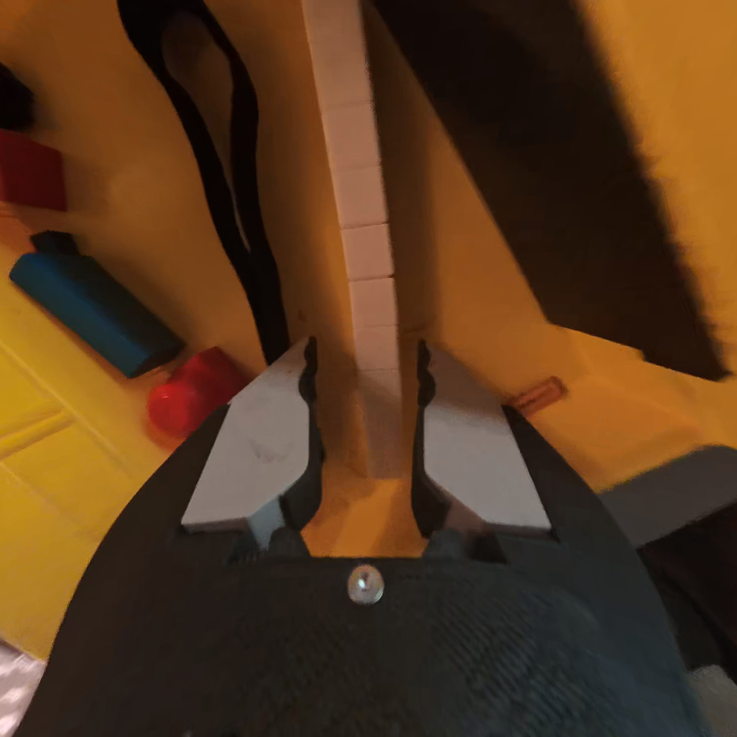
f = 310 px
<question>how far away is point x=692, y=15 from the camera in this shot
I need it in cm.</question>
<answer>Close to 5.2 cm.</answer>
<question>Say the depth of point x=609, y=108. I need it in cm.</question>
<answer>I'd say 6.8 cm.</answer>
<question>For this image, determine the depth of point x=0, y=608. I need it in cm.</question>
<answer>Close to 8.6 cm.</answer>
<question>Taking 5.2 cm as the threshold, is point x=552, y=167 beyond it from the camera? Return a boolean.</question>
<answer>True</answer>
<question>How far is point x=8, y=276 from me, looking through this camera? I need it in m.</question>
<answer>Its depth is about 0.129 m.</answer>
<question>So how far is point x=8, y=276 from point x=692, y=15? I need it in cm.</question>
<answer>Approximately 21.9 cm.</answer>
